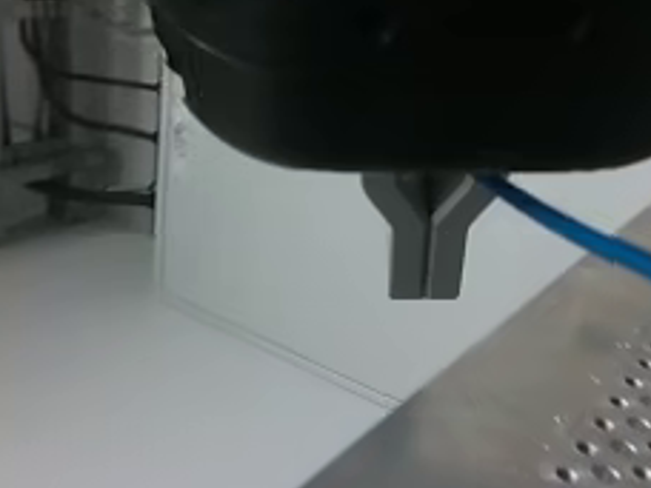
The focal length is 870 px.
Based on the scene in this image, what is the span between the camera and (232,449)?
1337 millimetres

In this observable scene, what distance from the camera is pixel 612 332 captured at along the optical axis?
38.8 cm

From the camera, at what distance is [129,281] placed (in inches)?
71.36

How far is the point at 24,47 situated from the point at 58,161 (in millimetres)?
254

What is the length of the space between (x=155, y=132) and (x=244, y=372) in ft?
2.114

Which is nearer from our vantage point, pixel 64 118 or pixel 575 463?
pixel 575 463

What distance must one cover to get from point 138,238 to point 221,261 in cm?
46.8

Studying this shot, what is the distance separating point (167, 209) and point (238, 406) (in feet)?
1.400

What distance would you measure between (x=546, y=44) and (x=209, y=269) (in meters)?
1.580

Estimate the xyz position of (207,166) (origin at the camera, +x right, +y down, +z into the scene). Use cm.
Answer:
(-21.4, -14.0, 157.8)

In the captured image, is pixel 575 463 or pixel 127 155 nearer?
pixel 575 463

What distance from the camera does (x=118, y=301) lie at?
1730mm

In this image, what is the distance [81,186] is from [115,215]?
10.2cm

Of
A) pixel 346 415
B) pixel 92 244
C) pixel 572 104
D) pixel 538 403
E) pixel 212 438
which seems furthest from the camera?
pixel 92 244

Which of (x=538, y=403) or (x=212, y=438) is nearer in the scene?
(x=538, y=403)

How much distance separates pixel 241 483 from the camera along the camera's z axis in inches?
49.80

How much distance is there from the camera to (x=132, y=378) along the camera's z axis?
148.7 cm

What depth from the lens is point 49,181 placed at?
6.505ft

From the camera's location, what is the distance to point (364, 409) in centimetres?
148.0

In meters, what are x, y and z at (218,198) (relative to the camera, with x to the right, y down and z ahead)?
(-0.194, -0.083, 1.582)

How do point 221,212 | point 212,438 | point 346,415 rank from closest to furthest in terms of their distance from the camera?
point 212,438 → point 346,415 → point 221,212

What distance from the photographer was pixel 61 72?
1916 mm

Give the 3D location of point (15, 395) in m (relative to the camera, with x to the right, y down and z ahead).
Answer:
(-0.491, 0.240, 1.406)
